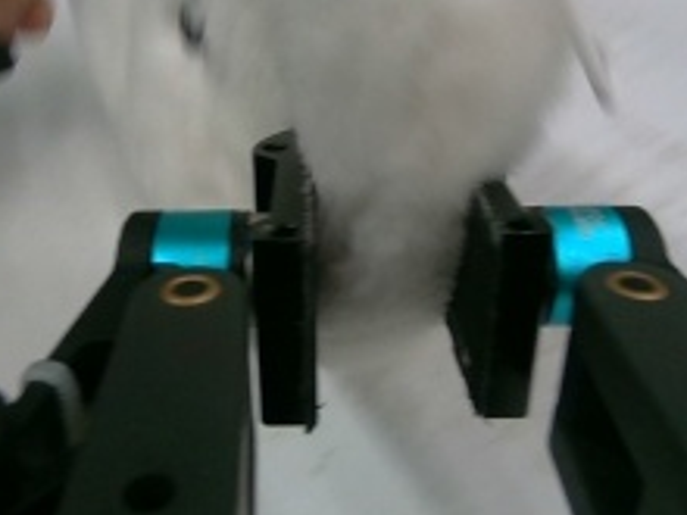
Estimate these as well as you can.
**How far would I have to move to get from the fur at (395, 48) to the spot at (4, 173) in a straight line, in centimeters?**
24.1 cm

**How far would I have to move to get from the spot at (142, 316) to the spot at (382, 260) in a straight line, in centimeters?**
4.4 cm

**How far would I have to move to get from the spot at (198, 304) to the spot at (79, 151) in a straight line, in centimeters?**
23.5 cm

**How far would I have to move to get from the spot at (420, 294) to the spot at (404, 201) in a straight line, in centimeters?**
1.6 cm

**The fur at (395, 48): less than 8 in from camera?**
Yes

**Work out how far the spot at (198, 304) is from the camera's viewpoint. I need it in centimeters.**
7.1 cm

